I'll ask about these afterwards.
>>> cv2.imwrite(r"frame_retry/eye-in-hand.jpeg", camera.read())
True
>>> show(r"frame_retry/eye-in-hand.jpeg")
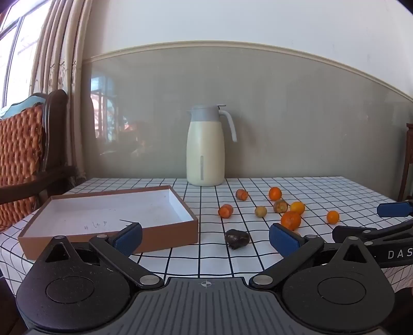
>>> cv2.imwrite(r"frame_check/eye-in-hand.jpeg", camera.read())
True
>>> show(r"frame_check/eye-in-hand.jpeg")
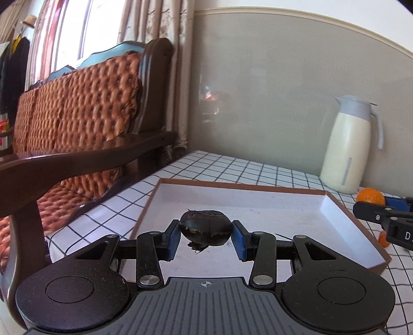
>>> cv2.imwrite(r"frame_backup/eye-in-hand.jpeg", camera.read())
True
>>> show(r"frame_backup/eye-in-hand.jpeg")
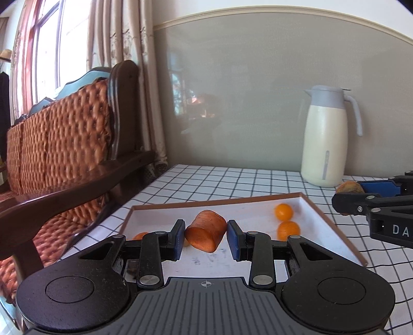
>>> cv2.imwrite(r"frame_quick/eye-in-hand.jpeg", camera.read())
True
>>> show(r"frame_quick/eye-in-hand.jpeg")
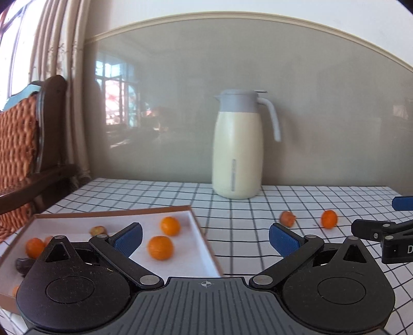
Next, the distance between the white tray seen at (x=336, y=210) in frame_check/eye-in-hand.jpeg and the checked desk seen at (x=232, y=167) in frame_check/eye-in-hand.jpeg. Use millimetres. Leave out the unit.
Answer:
320
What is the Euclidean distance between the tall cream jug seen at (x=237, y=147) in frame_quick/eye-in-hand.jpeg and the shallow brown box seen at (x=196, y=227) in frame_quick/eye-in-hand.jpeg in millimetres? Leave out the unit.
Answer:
232
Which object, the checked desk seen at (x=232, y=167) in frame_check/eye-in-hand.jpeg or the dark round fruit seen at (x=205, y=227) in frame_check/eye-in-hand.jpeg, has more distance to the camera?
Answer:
checked desk
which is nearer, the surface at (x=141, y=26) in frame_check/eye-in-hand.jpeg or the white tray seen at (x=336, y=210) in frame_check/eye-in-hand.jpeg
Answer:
white tray seen at (x=336, y=210) in frame_check/eye-in-hand.jpeg
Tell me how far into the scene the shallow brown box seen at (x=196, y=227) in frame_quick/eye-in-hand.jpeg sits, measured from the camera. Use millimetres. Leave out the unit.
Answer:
297
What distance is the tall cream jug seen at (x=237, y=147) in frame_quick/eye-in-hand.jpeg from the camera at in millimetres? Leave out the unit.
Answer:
449
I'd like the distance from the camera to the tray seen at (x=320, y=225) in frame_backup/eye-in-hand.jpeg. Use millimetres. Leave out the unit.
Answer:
284
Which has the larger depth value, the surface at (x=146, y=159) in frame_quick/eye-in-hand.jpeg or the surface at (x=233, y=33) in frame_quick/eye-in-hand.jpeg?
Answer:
surface at (x=146, y=159) in frame_quick/eye-in-hand.jpeg
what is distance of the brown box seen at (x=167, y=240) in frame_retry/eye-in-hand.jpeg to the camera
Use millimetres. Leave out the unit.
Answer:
307
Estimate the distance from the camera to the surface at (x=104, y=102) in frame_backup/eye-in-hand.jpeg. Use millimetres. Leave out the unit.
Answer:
541
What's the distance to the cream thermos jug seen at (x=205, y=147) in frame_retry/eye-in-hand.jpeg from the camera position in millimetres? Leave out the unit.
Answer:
622
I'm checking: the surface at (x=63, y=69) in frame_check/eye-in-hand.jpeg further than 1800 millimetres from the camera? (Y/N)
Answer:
N
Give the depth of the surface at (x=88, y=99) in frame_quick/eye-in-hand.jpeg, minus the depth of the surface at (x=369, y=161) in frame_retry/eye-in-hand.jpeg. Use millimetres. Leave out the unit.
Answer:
-198
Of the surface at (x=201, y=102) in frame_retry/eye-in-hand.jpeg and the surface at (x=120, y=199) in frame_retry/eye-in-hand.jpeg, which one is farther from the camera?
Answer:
surface at (x=201, y=102) in frame_retry/eye-in-hand.jpeg
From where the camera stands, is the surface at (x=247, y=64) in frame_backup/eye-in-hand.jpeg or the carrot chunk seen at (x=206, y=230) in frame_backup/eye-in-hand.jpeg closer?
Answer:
carrot chunk seen at (x=206, y=230) in frame_backup/eye-in-hand.jpeg
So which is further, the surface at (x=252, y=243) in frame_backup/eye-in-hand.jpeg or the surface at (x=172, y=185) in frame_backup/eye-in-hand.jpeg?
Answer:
surface at (x=172, y=185) in frame_backup/eye-in-hand.jpeg
